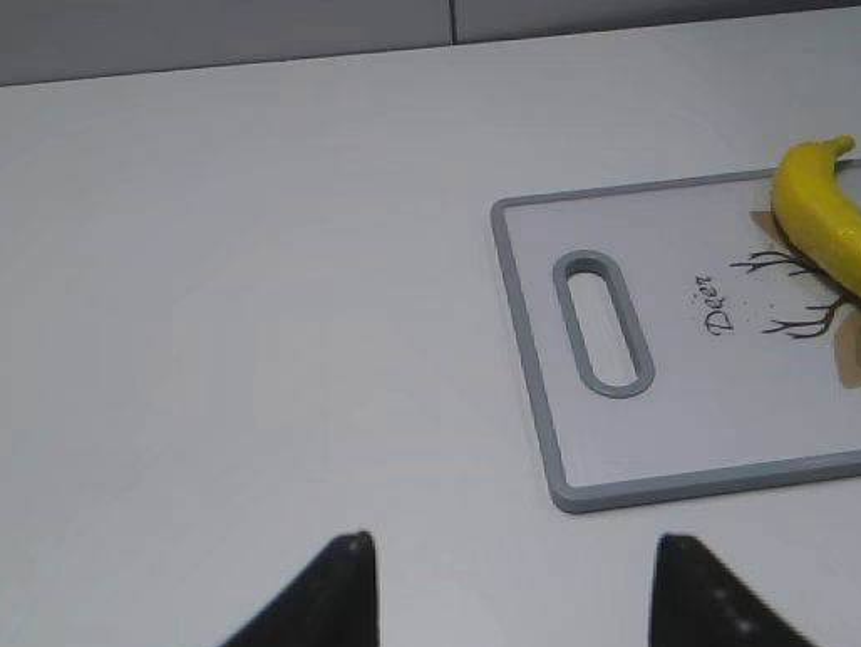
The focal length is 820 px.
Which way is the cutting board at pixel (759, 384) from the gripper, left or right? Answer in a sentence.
With respect to the fingers, the cutting board at pixel (759, 384) is located on the right.
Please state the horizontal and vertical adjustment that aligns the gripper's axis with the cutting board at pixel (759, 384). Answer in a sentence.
Aligning the claw with the cutting board at pixel (759, 384) in the end effector's frame takes 13.0 centimetres right and 8.0 centimetres down.
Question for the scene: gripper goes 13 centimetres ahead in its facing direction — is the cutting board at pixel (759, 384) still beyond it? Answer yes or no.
Yes.
